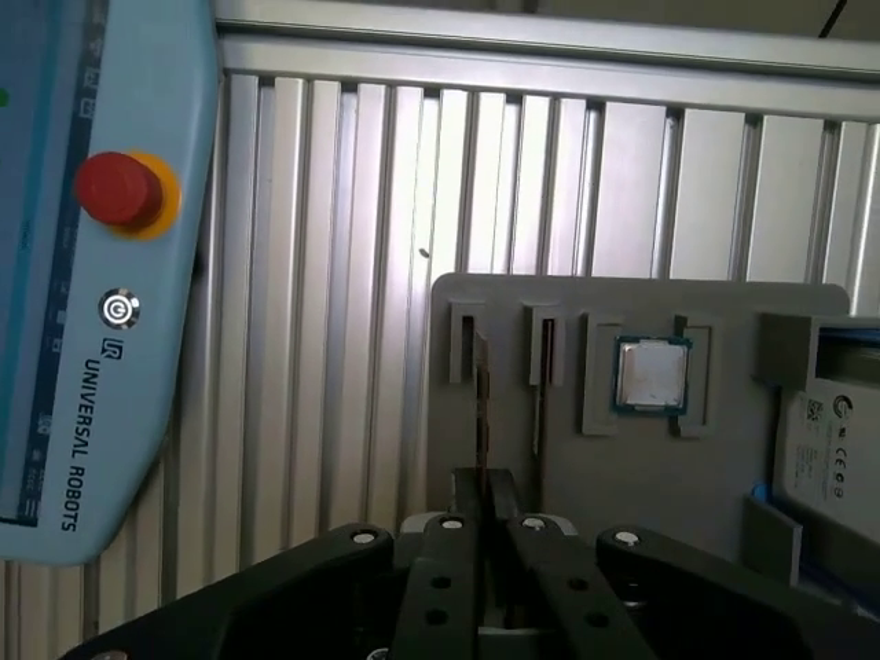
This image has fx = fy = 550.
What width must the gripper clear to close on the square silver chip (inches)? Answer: 1.3
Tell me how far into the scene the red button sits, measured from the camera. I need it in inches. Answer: 8.3
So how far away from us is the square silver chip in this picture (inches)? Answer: 10.0
